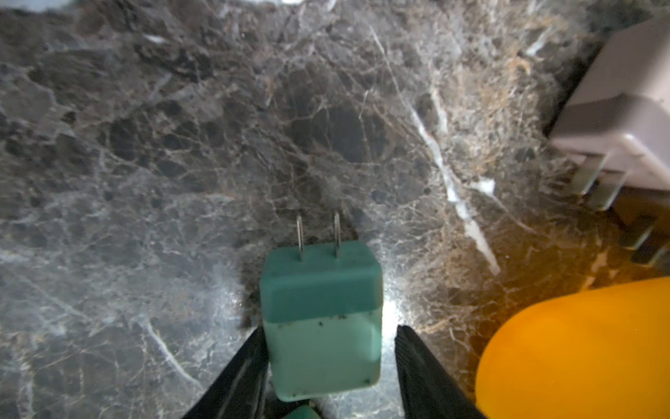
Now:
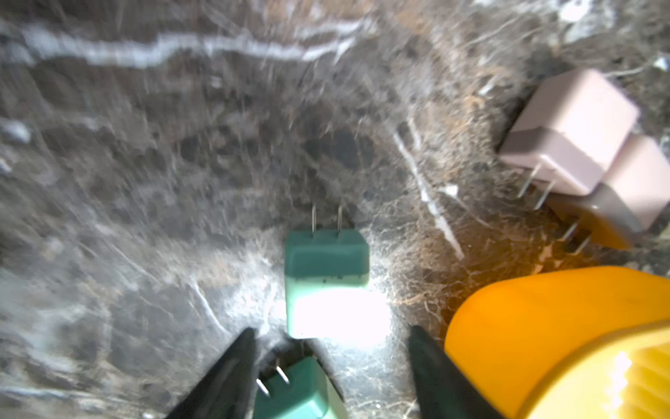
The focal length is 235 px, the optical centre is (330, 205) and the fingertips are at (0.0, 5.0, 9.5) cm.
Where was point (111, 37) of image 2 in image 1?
out of view
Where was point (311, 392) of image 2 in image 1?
out of view
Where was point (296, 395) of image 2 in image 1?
out of view
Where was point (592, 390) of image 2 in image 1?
out of view
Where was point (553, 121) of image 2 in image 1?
[646, 85]
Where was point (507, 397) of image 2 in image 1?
out of view
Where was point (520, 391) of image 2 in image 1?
out of view
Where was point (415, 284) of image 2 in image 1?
[438, 308]
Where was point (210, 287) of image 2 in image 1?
[168, 324]
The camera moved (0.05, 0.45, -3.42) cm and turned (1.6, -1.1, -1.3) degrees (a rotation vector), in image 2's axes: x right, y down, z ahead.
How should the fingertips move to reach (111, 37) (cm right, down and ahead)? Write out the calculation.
In image 1: out of view, so can't triangulate
Depth ≈ 10.6 cm
Right of the camera ≈ -9.9 cm
Down from the camera ≈ -7.1 cm
From the fingertips = (right, down, depth) - fingertips = (-9.9, -7.1, 10.6) - (0.0, 5.0, 9.5) = (-9.9, -12.1, 1.1) cm
Between the fingers? no
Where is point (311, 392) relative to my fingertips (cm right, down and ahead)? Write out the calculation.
In image 1: out of view, so can't triangulate
Depth ≈ 12.0 cm
Right of the camera ≈ -1.0 cm
Down from the camera ≈ 9.0 cm
From the fingertips = (right, down, depth) - fingertips = (-1.0, 9.0, 12.0) - (0.0, 5.0, 9.5) = (-1.0, 4.0, 2.5) cm
Between the fingers? no
